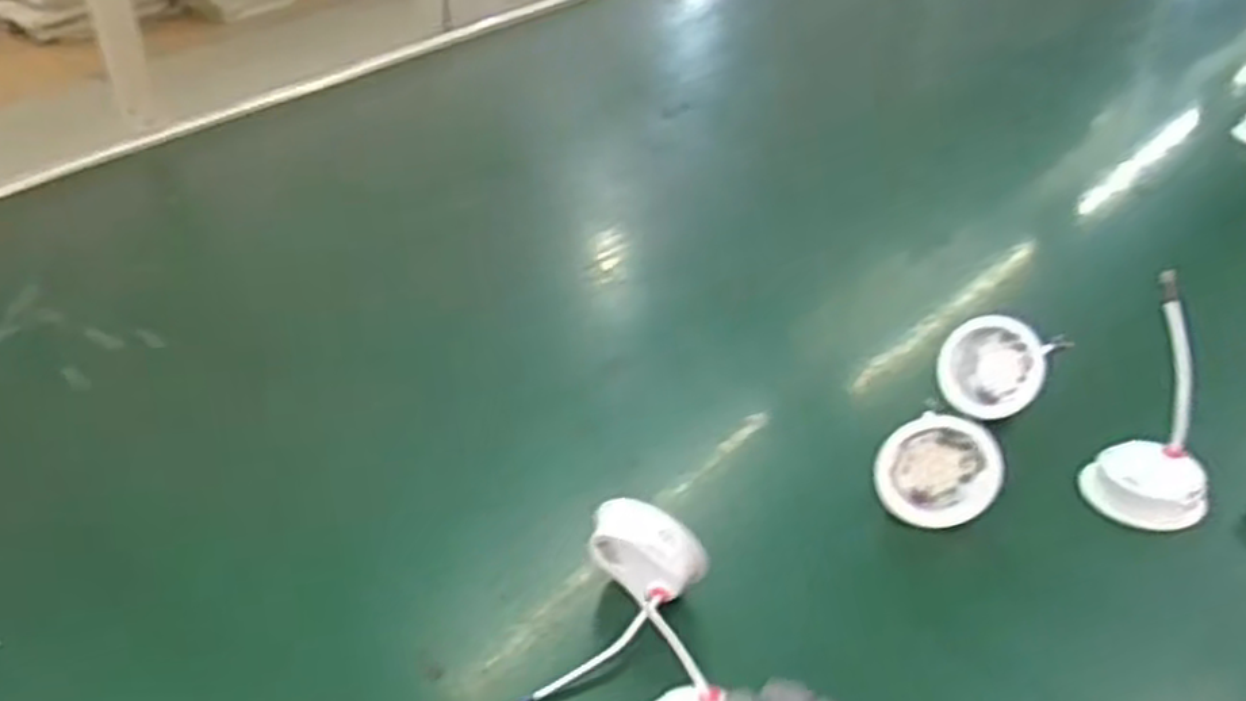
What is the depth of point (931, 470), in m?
0.664
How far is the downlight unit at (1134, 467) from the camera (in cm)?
67.7
